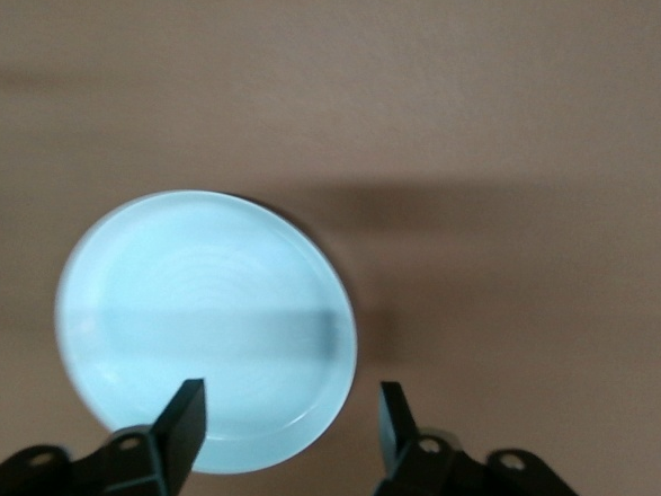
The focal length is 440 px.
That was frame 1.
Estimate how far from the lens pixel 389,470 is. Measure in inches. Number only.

5.0

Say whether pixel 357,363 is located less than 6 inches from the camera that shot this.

no

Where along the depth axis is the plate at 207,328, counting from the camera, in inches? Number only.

11.0

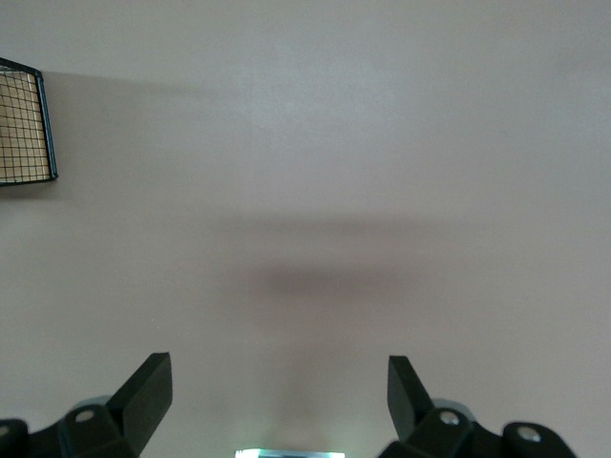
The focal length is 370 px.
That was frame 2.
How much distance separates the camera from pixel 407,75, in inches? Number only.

20.4

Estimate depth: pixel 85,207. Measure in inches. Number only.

22.3

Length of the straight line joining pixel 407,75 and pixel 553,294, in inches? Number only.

16.2

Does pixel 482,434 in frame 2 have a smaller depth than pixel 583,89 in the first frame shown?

yes

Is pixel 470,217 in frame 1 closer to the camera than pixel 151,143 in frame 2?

yes

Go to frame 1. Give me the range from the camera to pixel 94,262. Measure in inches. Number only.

10.7

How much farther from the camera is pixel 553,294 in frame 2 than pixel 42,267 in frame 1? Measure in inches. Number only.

11.7

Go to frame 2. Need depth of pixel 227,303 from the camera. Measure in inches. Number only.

23.3

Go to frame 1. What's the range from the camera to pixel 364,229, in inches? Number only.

10.1

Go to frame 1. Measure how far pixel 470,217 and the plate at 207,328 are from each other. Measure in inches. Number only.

6.9

